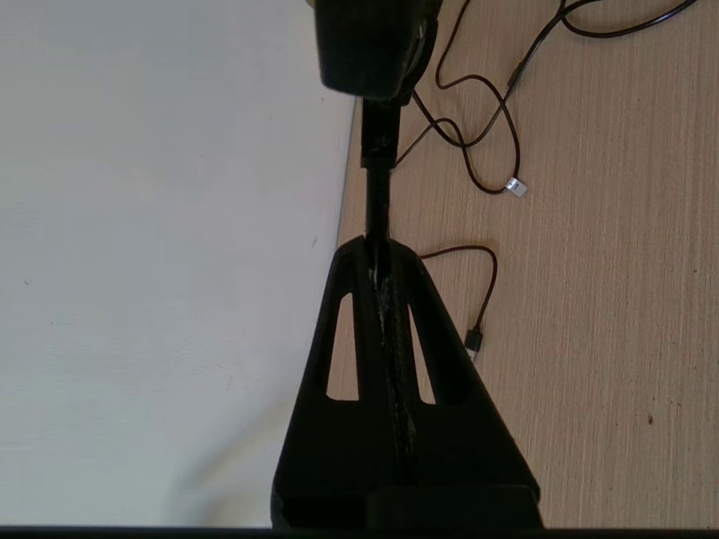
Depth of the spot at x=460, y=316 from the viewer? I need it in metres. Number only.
0.455
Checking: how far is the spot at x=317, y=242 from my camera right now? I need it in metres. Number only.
0.564
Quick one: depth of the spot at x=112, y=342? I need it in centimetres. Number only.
39.2
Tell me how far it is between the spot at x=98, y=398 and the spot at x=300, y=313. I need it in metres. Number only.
0.224
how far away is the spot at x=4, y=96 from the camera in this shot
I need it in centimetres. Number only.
34.4
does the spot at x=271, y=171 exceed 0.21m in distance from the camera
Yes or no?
Yes.
